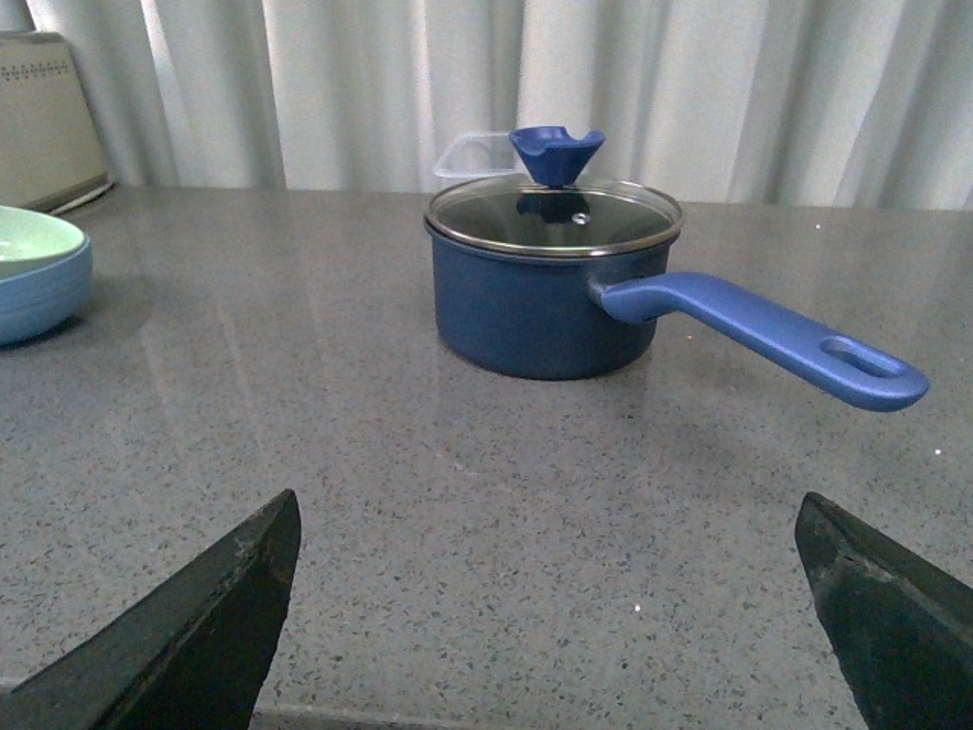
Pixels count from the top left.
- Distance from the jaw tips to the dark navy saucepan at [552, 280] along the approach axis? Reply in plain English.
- Along the gripper's pointing direction, the dark navy saucepan at [552, 280] lies ahead of the fingertips by 10.0in.
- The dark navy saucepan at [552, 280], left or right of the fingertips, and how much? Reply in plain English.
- The side offset from the fingertips to the dark navy saucepan at [552, 280] works out to 1.1in to the right.
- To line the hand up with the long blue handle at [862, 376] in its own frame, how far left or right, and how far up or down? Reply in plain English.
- The sideways and vertical offset from the gripper's axis to the long blue handle at [862, 376] is 4.9in to the right and 1.4in down.
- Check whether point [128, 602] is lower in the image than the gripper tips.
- Yes.
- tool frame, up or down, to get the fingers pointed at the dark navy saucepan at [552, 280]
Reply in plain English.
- In the gripper frame, the vertical direction toward the dark navy saucepan at [552, 280] is down.
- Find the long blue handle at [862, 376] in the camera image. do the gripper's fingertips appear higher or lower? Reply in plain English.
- The gripper's fingertips are lower in the camera image.
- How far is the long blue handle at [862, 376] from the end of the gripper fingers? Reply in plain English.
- The gap from the gripper tips to the long blue handle at [862, 376] is around 6.6in.
